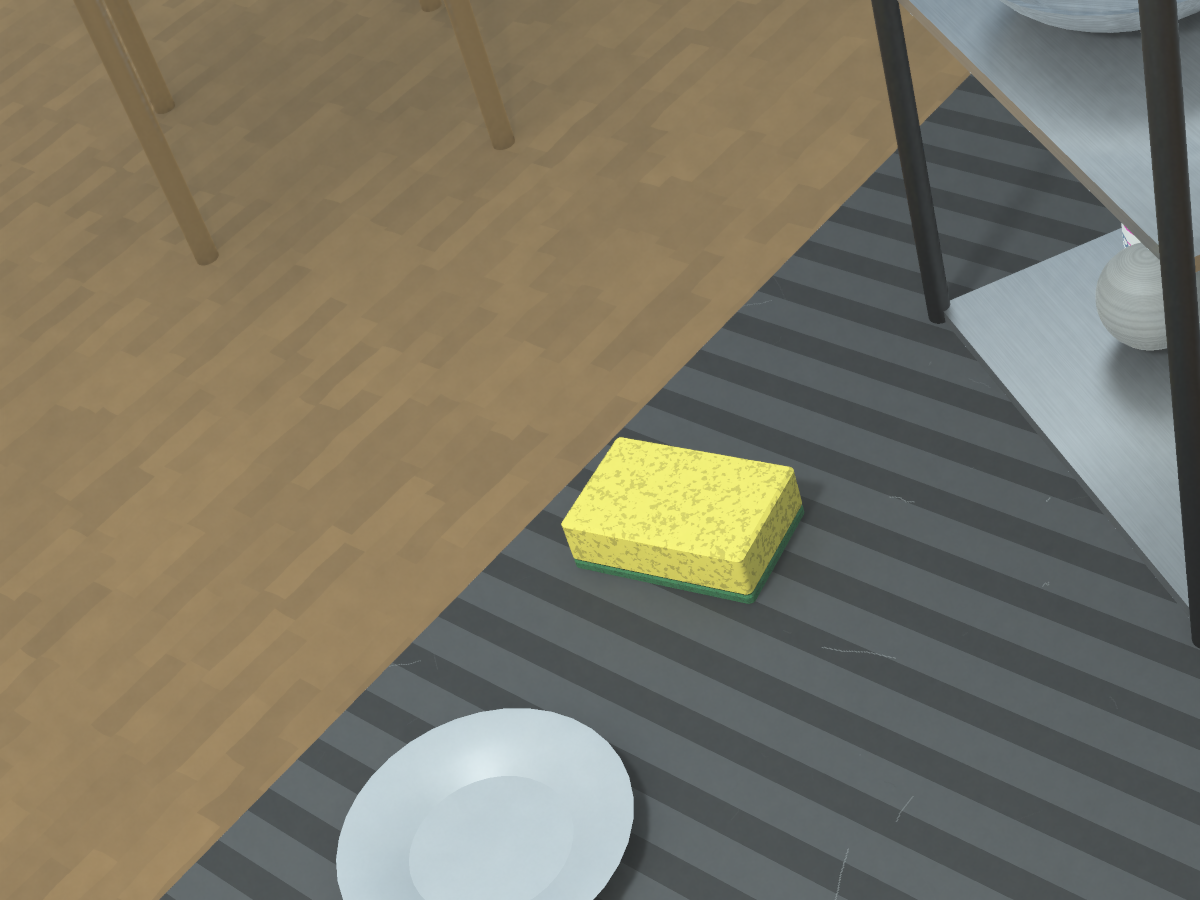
<question>the camera and the sponge at pixel x=684, y=519 more than 500 millimeters apart? Format: JSON</question>
<answer>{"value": true}</answer>
<question>I want to know how far the plate at pixel x=490, y=814 is from the camera. Report lengths in mm. Format: JSON</question>
<answer>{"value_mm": 997}</answer>
<question>Please compute the straight-line distance between the spot at pixel x=689, y=199 and the sponge at pixel x=684, y=519. Report lengths in mm. Format: JSON</question>
<answer>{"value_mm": 1332}</answer>
<question>For this image, is the camera closer to the spot at pixel x=689, y=199 or not, when compared with the spot at pixel x=412, y=789? Format: JSON</question>
<answer>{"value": false}</answer>
<question>Guess how far the spot at pixel x=742, y=9 is from the lens. Report lengths in mm. Format: JSON</question>
<answer>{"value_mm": 2623}</answer>
